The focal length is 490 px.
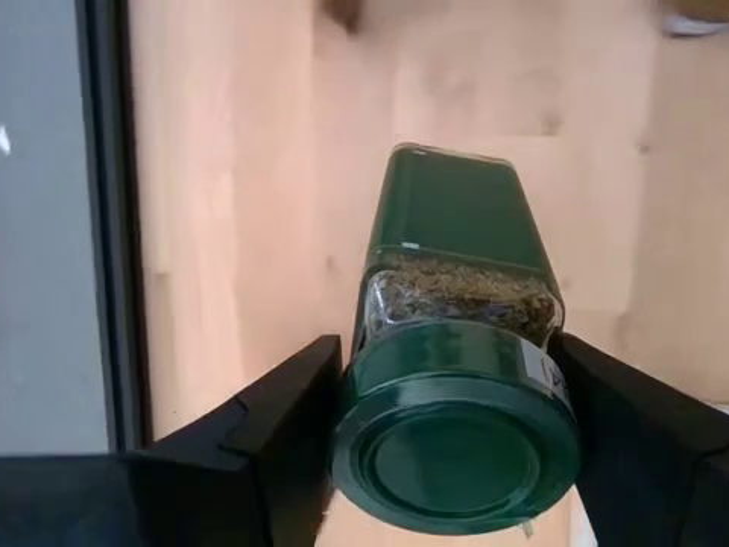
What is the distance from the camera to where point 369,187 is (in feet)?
0.957

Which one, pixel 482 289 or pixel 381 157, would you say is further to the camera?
pixel 381 157

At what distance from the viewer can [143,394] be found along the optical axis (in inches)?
13.26

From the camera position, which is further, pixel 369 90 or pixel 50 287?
pixel 50 287

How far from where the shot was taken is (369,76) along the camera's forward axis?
0.283m

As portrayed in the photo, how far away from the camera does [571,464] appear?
0.259ft

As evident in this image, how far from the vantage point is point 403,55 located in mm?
278

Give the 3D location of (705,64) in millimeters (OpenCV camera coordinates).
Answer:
(181, -111, 248)

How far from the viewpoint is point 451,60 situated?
27.3cm

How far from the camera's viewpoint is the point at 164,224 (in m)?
0.319

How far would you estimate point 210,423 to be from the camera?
0.222ft

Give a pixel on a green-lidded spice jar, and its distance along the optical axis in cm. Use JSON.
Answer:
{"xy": [457, 304], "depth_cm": 9.3}

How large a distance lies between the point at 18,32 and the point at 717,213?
0.425 meters

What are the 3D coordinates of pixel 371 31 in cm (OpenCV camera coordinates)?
(0.4, -13.7, 27.9)

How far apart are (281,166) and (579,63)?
17.8 centimetres

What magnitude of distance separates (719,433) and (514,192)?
9.2 centimetres

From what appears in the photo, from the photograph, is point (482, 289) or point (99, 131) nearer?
point (482, 289)

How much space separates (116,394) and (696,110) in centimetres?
38.3
